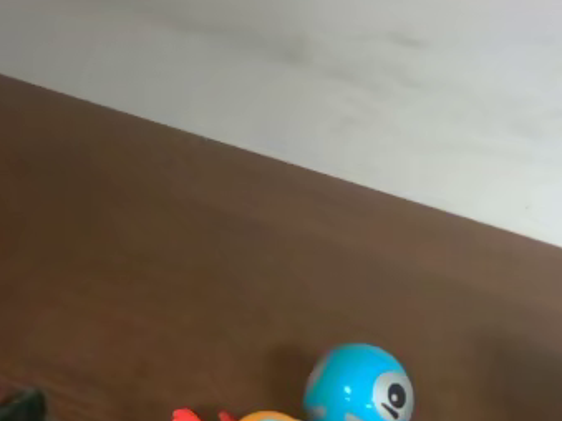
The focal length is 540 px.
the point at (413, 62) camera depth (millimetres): 561
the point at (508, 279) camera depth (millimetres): 505
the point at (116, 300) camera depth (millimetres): 373
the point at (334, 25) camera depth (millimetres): 567
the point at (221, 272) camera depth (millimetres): 425
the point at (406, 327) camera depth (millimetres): 409
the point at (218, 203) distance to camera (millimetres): 522
